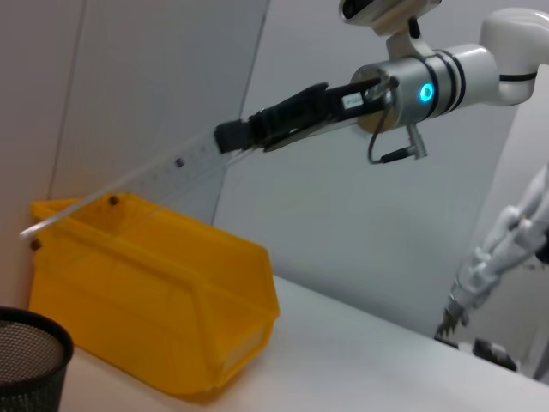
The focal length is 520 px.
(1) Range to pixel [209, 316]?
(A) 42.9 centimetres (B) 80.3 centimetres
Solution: (A) 42.9 centimetres
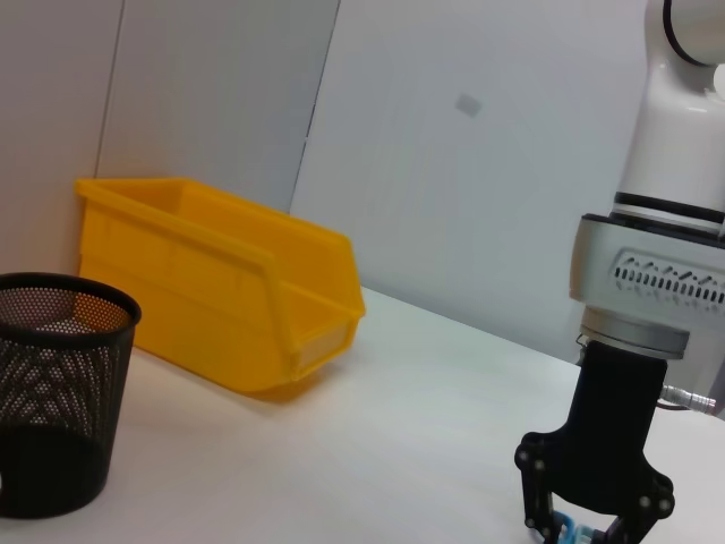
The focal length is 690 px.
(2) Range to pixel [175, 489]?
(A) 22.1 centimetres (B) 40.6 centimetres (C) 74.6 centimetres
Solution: (B) 40.6 centimetres
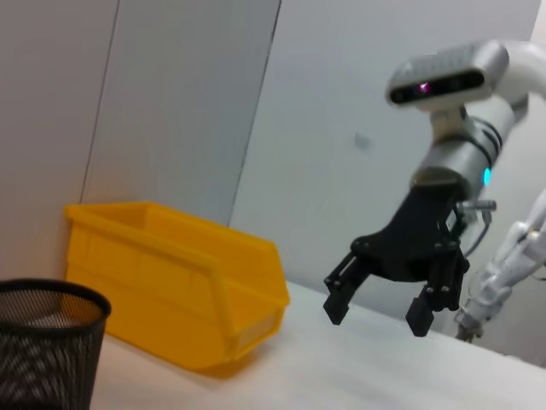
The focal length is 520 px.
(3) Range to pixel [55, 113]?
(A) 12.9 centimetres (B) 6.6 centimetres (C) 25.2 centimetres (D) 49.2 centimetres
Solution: (D) 49.2 centimetres
